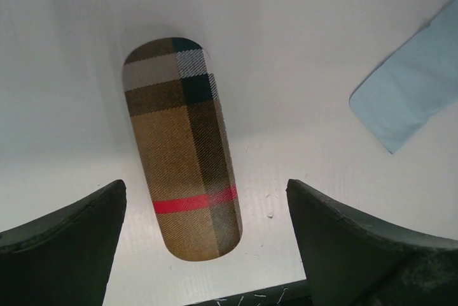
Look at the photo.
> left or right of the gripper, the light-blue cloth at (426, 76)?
Confirmed: right.
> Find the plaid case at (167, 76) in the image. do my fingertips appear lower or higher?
In the image, the fingertips appear lower than the plaid case at (167, 76).
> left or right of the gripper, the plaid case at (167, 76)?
Confirmed: left.
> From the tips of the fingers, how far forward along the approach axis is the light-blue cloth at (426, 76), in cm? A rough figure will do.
The light-blue cloth at (426, 76) is 11cm ahead.
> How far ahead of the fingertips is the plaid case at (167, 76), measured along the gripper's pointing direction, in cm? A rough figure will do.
Estimated 6cm.
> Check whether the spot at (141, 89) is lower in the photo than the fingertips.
No.
